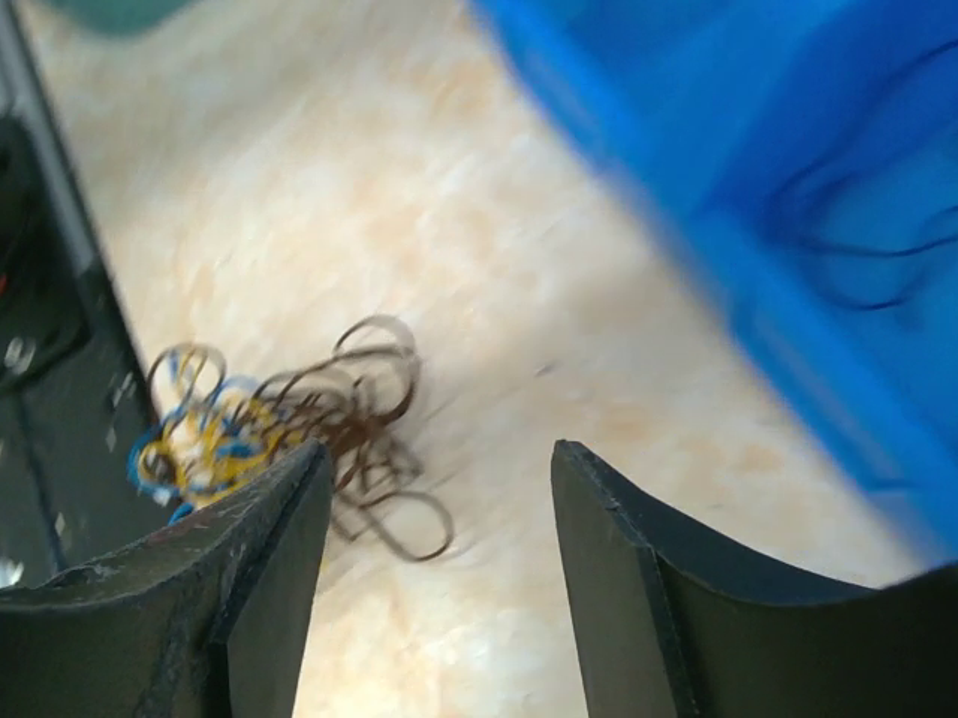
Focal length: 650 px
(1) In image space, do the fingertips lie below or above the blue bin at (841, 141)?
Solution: below
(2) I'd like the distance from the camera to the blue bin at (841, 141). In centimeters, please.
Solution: 22
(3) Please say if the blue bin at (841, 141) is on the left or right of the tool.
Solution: right
